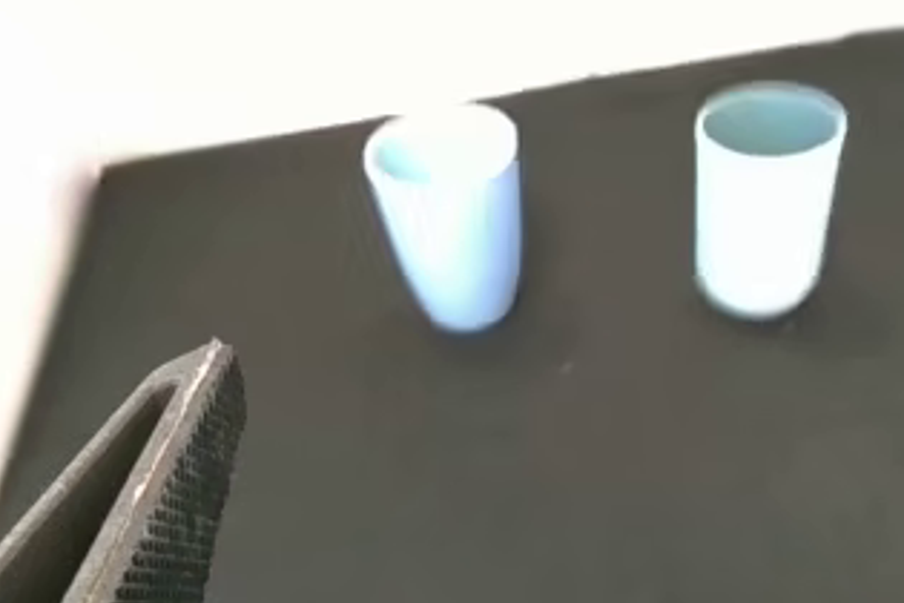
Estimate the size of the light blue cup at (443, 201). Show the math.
True size ≈ 11.9 cm
Edges: (437, 109), (453, 332)
Apparent size = √((453 - 437)² + (332 - 109)²) = 224 px
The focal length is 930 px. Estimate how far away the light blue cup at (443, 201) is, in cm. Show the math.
Depth = focal length · true size / apparent size = 930 · 11.9 / 224 = 49.4 cm
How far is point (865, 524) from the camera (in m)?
0.402
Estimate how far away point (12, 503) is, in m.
0.489
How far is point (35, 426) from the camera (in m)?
0.529
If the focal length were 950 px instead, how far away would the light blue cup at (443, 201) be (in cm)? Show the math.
Depth = focal length · true size / apparent size = 950 · 11.9 / 224 = 50.5 cm
